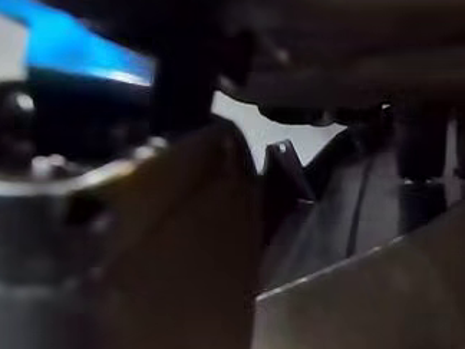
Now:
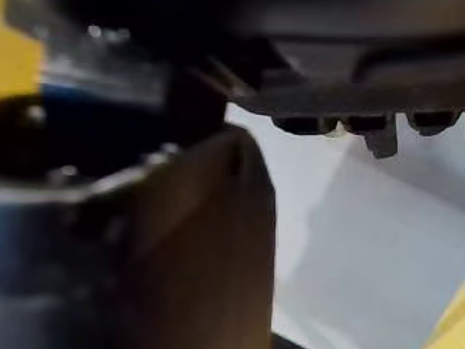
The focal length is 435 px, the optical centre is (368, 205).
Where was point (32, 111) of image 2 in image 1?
on the gripper
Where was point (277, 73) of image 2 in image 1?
on the gripper
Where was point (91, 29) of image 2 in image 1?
moved
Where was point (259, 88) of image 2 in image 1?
on the gripper
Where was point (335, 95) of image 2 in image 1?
on the gripper
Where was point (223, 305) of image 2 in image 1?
on the gripper
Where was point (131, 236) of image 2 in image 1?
on the gripper
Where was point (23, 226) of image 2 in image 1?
on the gripper
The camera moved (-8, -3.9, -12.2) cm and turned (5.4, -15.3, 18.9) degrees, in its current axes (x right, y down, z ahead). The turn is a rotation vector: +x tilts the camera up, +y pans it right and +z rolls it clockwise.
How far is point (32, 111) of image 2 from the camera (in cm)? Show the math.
Same point in image 1: it moves with the camera, so can't triangulate
Estimated depth ≈ 5.0 cm
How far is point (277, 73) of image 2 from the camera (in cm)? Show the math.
Same point in image 1: it moves with the camera, so can't triangulate
Estimated depth ≈ 6.5 cm
